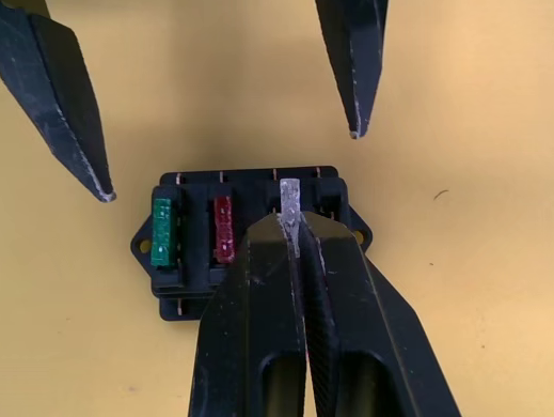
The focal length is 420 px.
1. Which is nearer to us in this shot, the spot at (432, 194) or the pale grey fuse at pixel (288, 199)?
Between the spot at (432, 194) and the pale grey fuse at pixel (288, 199), the one closer to the camera is the pale grey fuse at pixel (288, 199).
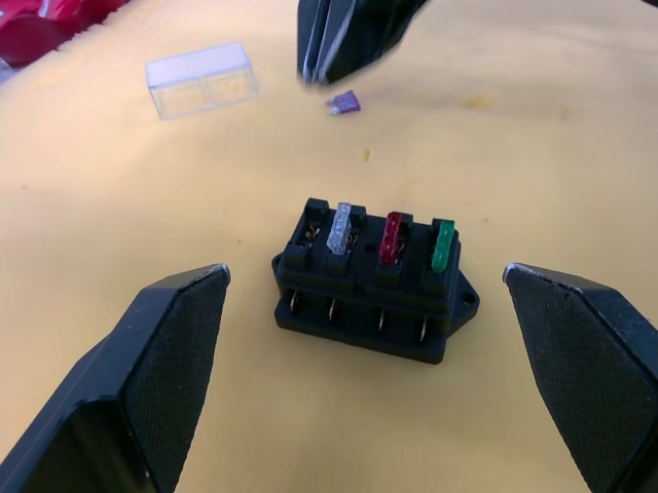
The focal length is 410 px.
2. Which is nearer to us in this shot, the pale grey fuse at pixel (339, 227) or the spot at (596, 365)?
Between the pale grey fuse at pixel (339, 227) and the spot at (596, 365), the one closer to the camera is the spot at (596, 365).
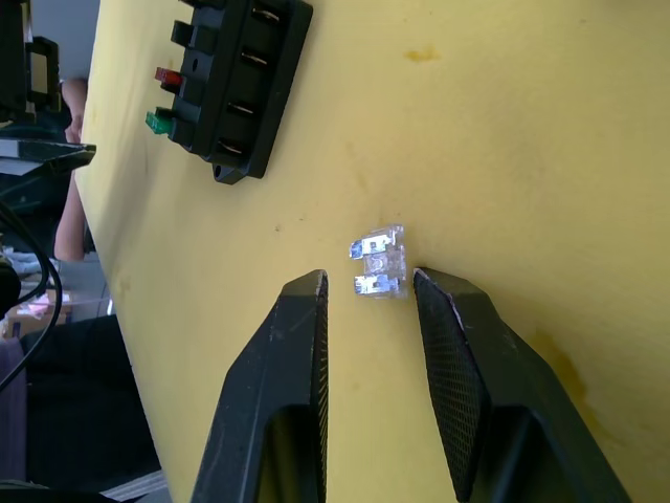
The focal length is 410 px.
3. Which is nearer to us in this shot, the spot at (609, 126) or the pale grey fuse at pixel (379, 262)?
Between the spot at (609, 126) and the pale grey fuse at pixel (379, 262), the one closer to the camera is the spot at (609, 126).
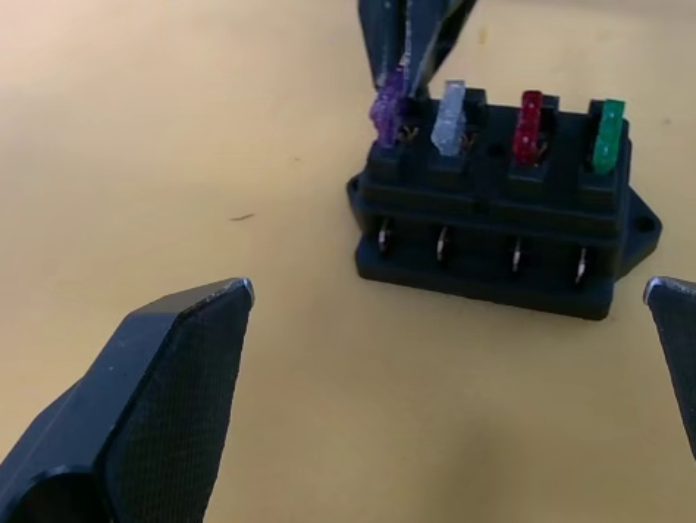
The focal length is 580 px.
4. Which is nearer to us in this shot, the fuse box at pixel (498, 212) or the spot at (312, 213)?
Between the fuse box at pixel (498, 212) and the spot at (312, 213), the one closer to the camera is the fuse box at pixel (498, 212).
